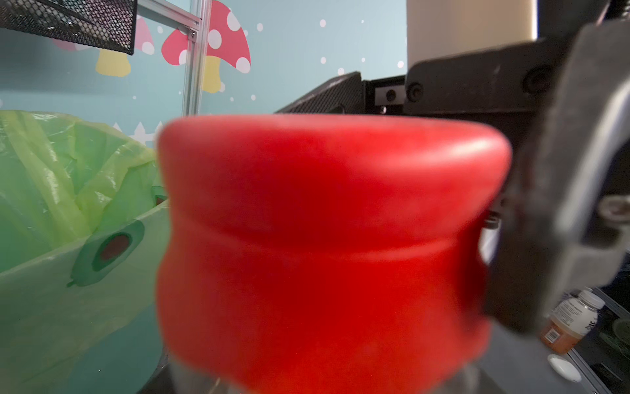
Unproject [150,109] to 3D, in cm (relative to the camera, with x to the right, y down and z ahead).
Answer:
(-46.7, -21.4, 61.1)

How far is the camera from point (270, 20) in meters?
0.62

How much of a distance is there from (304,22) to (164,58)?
0.40 metres

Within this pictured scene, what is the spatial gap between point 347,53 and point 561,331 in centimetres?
90.4

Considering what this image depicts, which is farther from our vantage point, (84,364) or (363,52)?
(363,52)

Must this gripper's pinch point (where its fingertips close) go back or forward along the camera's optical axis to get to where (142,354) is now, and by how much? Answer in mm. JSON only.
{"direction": "forward", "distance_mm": 137}

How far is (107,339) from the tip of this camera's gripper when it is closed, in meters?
0.19

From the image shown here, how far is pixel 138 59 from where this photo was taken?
54.2 centimetres

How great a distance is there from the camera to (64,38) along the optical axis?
28.9 cm

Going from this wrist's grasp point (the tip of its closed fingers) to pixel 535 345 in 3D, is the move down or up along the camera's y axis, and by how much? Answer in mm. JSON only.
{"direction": "down", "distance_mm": 334}

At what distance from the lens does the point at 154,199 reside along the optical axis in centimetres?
23.9

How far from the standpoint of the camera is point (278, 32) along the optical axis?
24.82 inches

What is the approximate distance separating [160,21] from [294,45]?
0.34 metres

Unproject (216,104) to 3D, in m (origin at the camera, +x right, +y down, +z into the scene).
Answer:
(-0.335, -0.267, 0.723)

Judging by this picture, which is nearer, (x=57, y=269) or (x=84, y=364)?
(x=57, y=269)

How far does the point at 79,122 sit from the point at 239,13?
1.868ft

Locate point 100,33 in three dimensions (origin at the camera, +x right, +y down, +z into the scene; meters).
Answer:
(-0.323, -0.219, 0.326)

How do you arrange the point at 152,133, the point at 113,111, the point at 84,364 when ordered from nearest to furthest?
1. the point at 84,364
2. the point at 113,111
3. the point at 152,133

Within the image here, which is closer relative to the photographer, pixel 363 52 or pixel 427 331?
pixel 427 331

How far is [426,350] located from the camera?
5.4cm

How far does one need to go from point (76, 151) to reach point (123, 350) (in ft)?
0.67

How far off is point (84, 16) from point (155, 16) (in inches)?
12.18

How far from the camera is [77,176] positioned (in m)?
0.24

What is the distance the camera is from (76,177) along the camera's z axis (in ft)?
0.80

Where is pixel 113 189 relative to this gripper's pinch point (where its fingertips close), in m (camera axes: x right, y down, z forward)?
(-0.227, -0.052, 0.147)

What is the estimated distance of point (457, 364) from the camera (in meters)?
0.06

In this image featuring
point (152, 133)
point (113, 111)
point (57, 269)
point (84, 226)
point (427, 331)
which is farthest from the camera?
point (152, 133)
